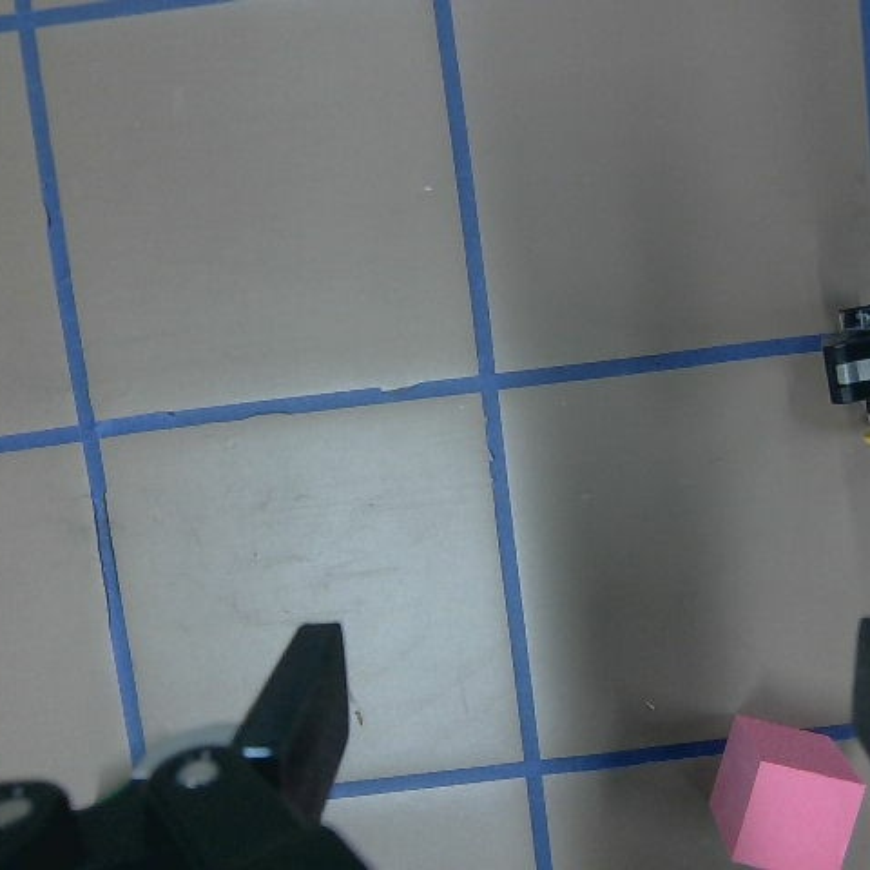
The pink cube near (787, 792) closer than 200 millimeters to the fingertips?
no
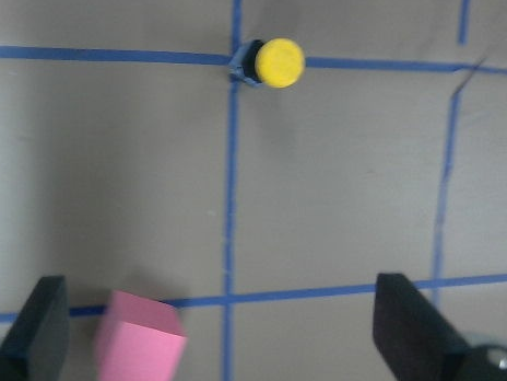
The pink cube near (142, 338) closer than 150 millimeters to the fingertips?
no
